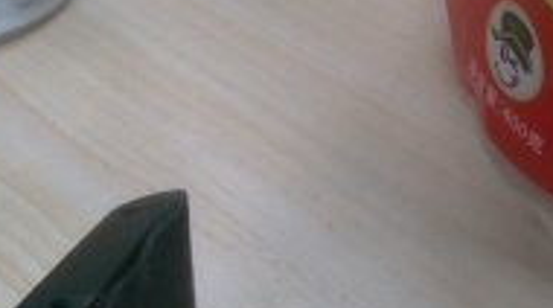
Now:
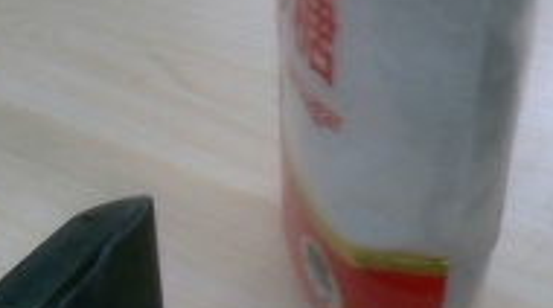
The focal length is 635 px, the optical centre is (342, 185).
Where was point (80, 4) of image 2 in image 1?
out of view
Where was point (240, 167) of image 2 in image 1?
out of view
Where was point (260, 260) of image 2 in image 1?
[404, 42]
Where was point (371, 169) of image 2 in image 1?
out of view
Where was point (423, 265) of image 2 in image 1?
out of view
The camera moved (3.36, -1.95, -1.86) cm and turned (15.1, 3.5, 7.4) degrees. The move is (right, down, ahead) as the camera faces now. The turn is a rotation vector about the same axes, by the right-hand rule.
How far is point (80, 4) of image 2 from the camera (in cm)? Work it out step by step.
Match in image 1: out of view, so can't triangulate
Depth by eye ~ 39.9 cm
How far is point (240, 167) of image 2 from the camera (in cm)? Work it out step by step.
Match in image 1: out of view, so can't triangulate
Depth by eye ~ 26.7 cm
